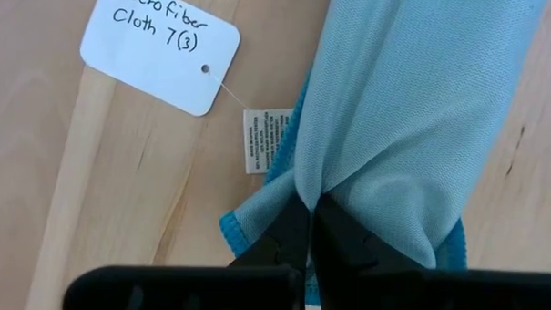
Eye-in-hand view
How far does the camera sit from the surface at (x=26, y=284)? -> 101 millimetres
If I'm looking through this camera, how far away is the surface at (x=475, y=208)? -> 108 millimetres
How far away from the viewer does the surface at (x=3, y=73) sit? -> 92 millimetres
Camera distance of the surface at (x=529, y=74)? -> 104 millimetres
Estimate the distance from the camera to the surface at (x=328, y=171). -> 99 millimetres
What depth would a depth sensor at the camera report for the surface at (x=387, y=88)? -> 96 millimetres
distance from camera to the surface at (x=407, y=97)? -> 95 millimetres
